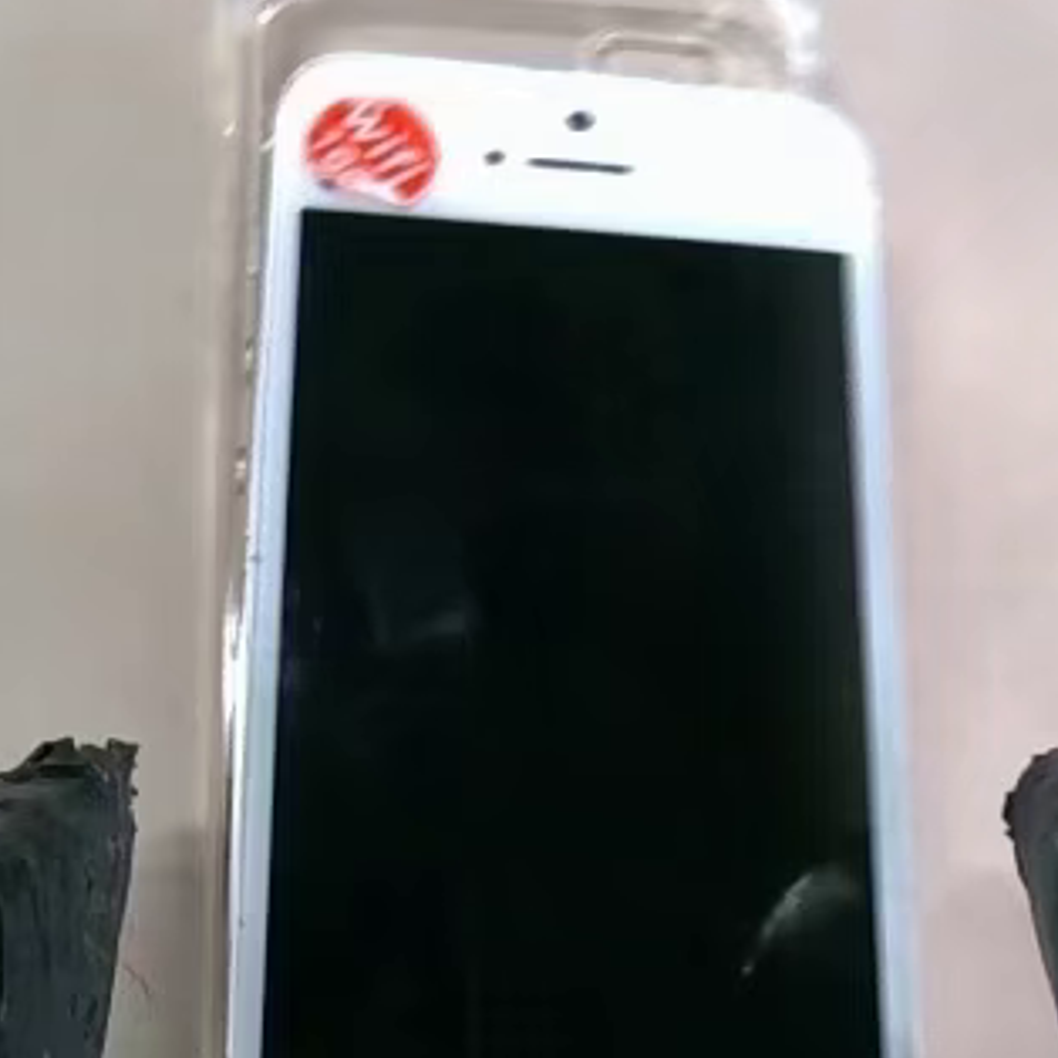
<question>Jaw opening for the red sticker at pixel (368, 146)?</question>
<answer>I'd estimate 0.5 in.</answer>
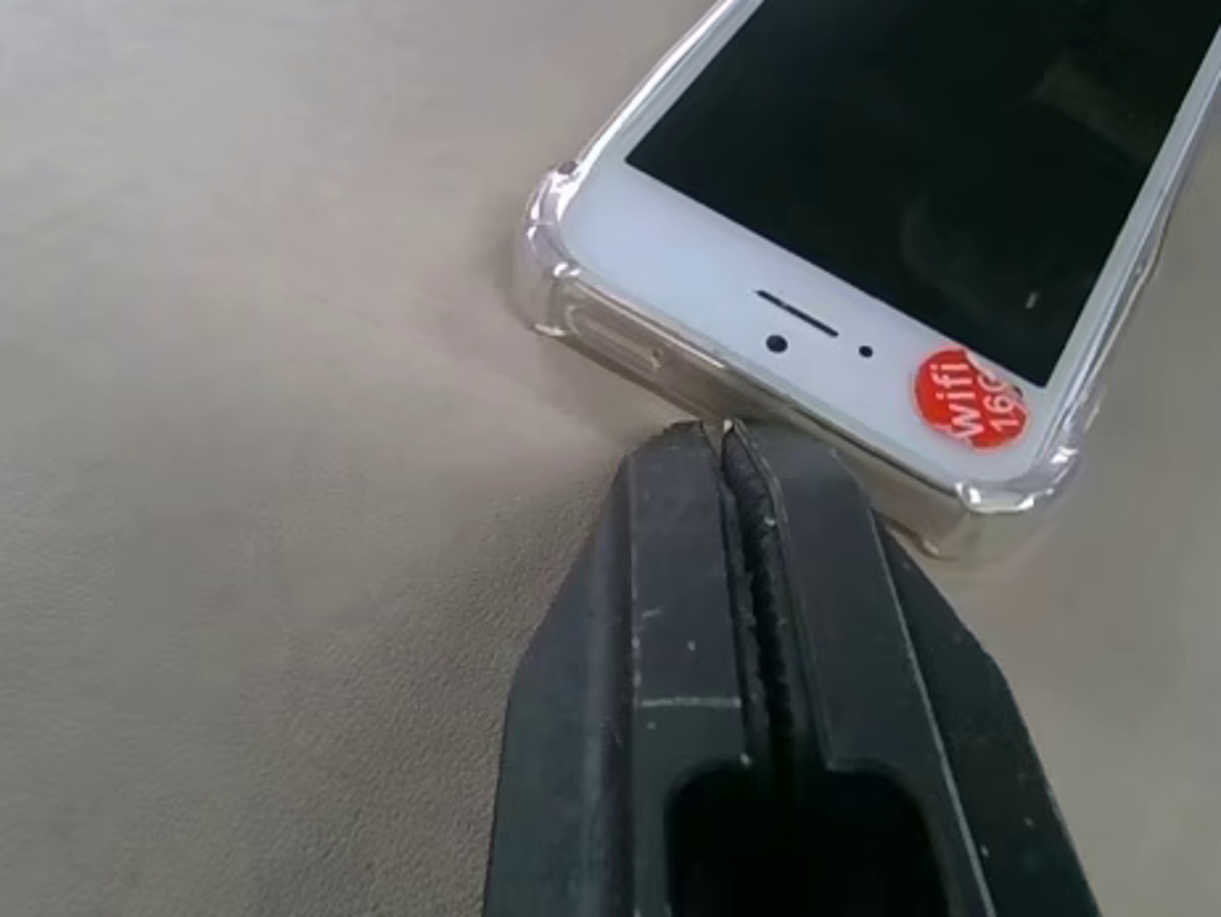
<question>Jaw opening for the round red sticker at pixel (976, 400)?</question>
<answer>I'd estimate 0.4 in.</answer>
